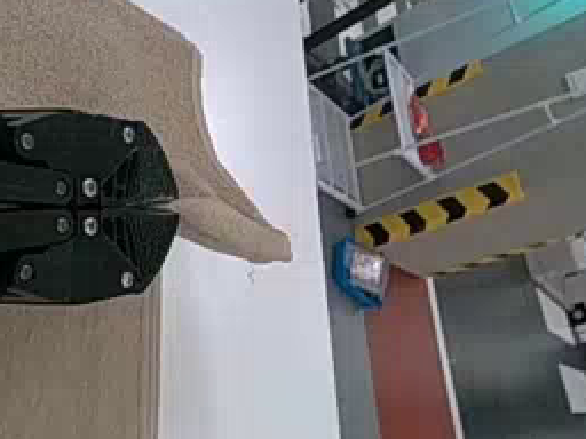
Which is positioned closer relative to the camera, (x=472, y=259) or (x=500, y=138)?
(x=500, y=138)

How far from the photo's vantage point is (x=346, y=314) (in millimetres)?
2158

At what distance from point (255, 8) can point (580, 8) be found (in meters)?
2.05

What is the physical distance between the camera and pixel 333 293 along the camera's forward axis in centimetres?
210.3

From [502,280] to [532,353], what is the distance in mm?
797

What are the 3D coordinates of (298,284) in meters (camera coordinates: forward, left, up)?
(0.462, -0.007, -0.060)

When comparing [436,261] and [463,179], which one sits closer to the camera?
[463,179]

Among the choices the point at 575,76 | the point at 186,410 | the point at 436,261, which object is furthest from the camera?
the point at 436,261

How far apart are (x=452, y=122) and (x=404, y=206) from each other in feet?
1.50

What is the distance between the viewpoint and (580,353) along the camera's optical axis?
728.3 cm

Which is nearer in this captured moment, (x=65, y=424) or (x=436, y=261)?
(x=65, y=424)

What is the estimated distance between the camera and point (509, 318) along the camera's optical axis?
451.2 cm

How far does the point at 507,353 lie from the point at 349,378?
8.690ft

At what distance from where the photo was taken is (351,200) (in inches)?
90.98

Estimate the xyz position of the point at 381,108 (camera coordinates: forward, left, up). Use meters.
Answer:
(2.489, -0.453, 0.567)

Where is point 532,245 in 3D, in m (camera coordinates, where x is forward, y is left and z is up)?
(2.533, -1.276, -0.142)

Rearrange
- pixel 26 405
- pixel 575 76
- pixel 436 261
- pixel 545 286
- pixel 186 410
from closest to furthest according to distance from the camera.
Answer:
pixel 26 405, pixel 186 410, pixel 575 76, pixel 436 261, pixel 545 286

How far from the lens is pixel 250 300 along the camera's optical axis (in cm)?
40.6

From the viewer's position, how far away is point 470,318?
3611 mm

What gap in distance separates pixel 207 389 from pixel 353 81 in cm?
252.4

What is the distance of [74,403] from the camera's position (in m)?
0.26

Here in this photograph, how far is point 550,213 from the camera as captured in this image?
2179 mm

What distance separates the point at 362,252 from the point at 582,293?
22.453 ft
